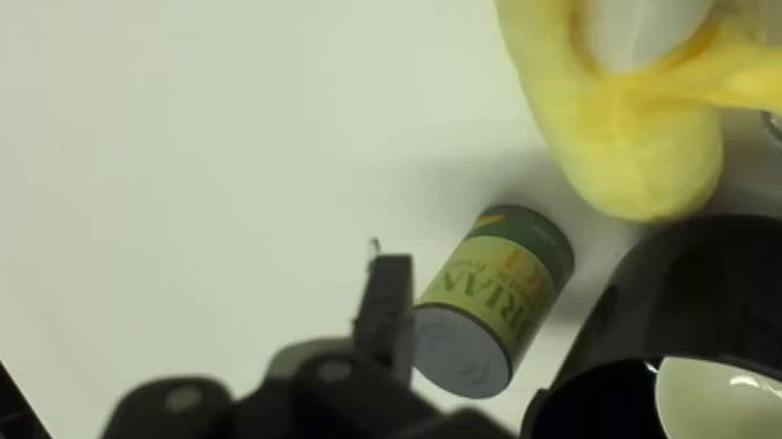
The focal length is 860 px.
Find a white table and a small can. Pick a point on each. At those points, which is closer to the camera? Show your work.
White table: pixel (189, 44), depth ≈ 35.5 cm
Small can: pixel (490, 288), depth ≈ 29.5 cm
Depths: 29.5 < 35.5
Answer: small can
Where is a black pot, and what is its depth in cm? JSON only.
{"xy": [720, 278], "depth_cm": 25.2}
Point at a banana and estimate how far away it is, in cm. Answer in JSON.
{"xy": [637, 141], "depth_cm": 22.6}
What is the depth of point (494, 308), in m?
0.29
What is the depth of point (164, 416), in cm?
10.4
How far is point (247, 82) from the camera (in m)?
0.35
